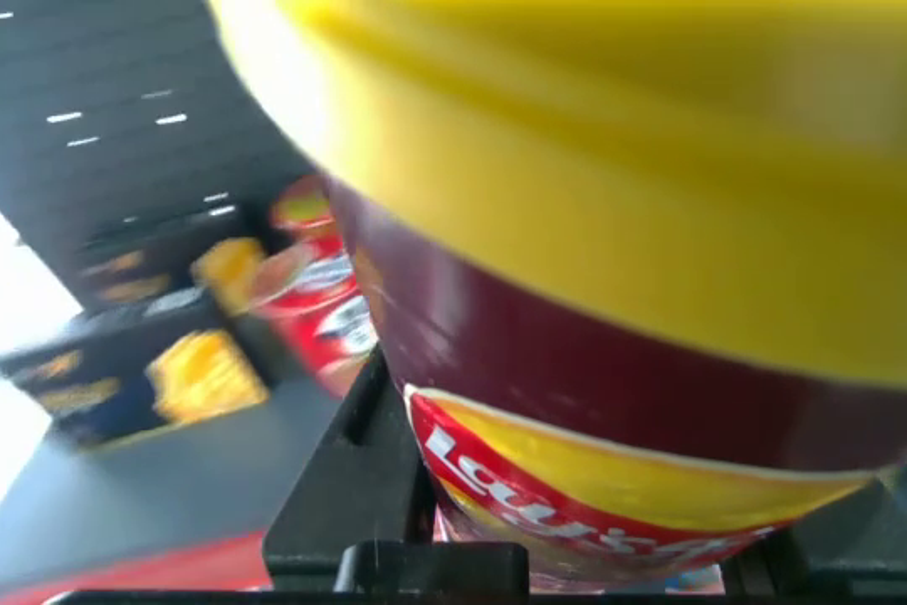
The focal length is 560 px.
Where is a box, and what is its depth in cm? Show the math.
Location: (141, 370)
Edge pixels: (32, 396), (237, 343)
Span in pixels = sqrt((237 - 32)**2 + (396 - 343)**2) = 212 px
Real span ~ 14.8 cm
Distance from the camera = focal length * real span / span in pixels = 560 * 14.8 / 212 = 39.1 cm
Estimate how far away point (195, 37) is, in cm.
43.1
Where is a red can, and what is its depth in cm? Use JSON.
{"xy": [309, 301], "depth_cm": 36.8}
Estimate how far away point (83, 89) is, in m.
0.44
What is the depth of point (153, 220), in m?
0.50
